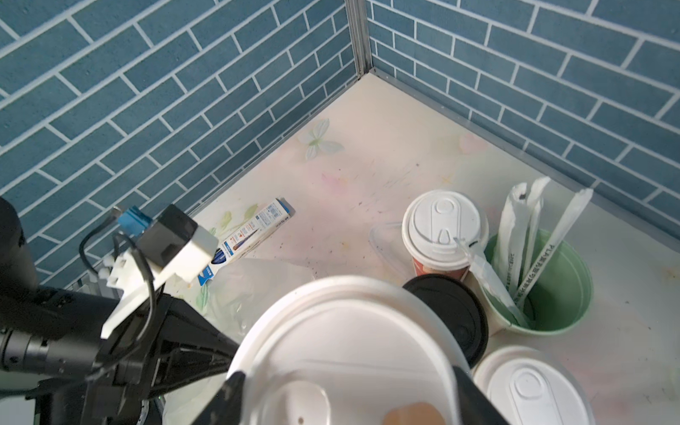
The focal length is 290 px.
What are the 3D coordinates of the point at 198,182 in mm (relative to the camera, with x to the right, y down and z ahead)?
(-320, -62, 649)

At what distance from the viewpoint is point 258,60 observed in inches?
23.13

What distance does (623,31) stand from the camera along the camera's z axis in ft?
1.131

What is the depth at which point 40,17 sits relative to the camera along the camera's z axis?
0.364 meters

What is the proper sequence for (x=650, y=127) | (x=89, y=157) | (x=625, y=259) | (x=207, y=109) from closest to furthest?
1. (x=650, y=127)
2. (x=625, y=259)
3. (x=89, y=157)
4. (x=207, y=109)

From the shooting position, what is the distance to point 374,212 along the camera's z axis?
1.771 feet

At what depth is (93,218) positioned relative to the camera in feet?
1.766

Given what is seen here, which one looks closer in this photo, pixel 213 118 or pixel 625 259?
pixel 625 259

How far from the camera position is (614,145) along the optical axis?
430 millimetres

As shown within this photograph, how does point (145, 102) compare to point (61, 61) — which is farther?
point (145, 102)

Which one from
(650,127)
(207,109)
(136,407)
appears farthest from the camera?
(207,109)

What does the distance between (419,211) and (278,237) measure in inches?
12.28

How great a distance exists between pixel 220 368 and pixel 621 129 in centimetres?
57.8

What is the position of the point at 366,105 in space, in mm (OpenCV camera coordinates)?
(61, -233, 675)

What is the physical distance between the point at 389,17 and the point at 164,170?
553mm

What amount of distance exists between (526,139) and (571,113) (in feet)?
0.303

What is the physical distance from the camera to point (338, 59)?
722 millimetres

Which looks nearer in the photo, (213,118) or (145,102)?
(145,102)

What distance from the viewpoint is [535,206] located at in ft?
0.965

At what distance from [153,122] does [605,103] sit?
2.353 ft

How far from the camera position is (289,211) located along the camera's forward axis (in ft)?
1.883

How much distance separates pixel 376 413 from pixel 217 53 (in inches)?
23.60

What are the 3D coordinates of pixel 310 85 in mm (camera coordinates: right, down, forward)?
(-72, -291, 709)
